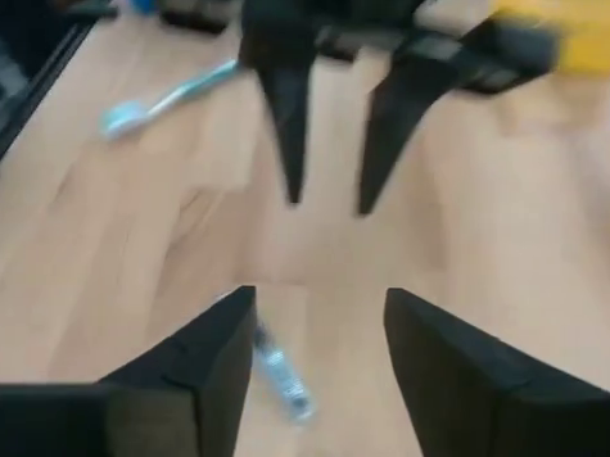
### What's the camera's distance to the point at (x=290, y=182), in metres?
About 0.187 metres

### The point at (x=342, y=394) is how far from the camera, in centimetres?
About 22.3 centimetres

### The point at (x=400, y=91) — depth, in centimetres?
About 19.0 centimetres

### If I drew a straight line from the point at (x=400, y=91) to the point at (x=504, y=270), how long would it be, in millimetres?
About 152 millimetres

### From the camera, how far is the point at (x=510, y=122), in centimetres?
About 37.2 centimetres

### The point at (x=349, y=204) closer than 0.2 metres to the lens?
No

